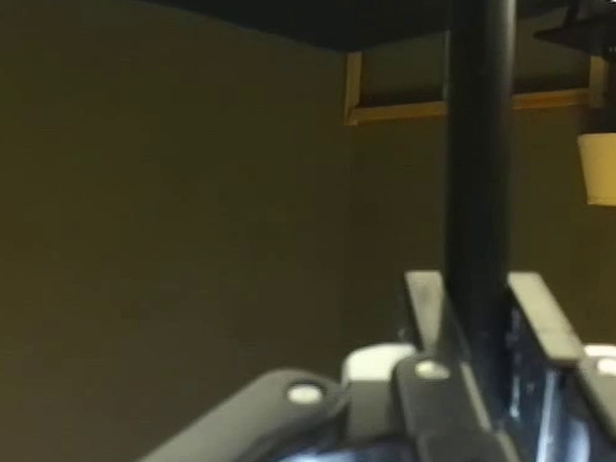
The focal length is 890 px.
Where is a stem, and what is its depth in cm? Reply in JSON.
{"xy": [479, 109], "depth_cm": 16.1}
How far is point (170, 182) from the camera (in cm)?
287.2
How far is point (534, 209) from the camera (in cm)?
273.3
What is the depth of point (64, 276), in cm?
267.2
